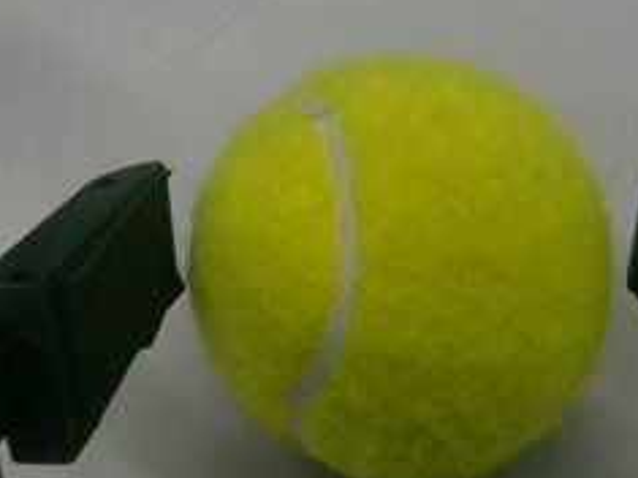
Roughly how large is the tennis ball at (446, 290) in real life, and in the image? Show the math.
Physical size: about 6.0 cm
Edges: (213, 168), (591, 367)
Apparent size = sqrt((591 - 213)^2 + (367 - 168)^2) = 427 px
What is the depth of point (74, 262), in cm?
6.7
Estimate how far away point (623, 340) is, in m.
0.124
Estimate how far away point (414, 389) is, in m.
0.071
